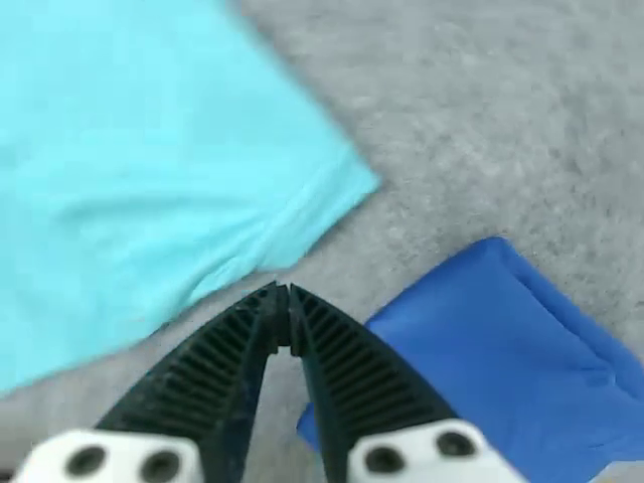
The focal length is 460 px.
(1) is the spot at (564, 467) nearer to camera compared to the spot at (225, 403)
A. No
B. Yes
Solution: A. No
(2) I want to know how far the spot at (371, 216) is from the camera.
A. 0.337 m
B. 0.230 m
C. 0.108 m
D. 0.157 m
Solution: B. 0.230 m
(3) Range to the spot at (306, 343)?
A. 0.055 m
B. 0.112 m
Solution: B. 0.112 m
